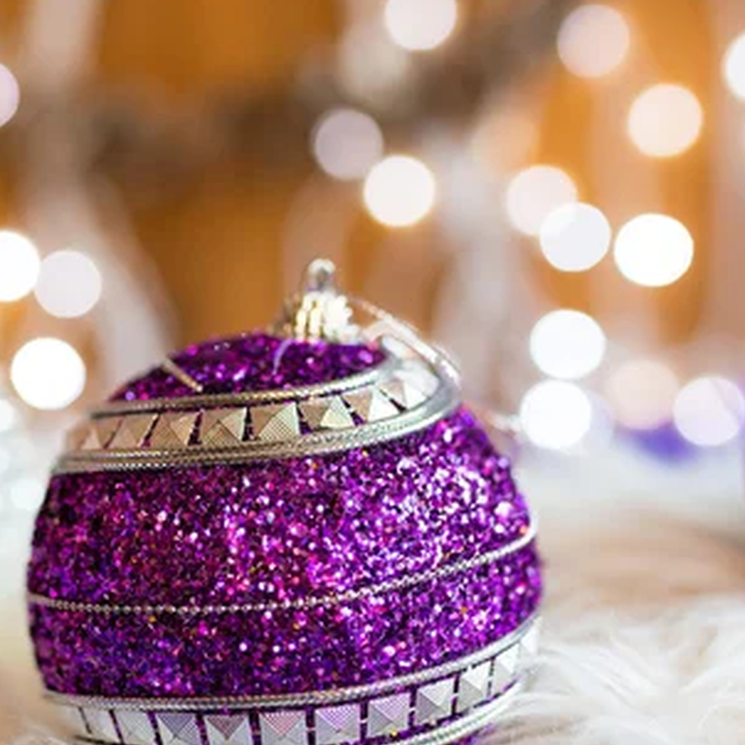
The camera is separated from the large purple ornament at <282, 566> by 29.3 cm.
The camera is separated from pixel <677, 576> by 37.7 cm.
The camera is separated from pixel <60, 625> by 30.4 cm.
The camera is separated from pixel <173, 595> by 29.4 cm.
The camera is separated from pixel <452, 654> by 30.1 cm.
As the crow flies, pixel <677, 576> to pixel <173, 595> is 12.6 cm.
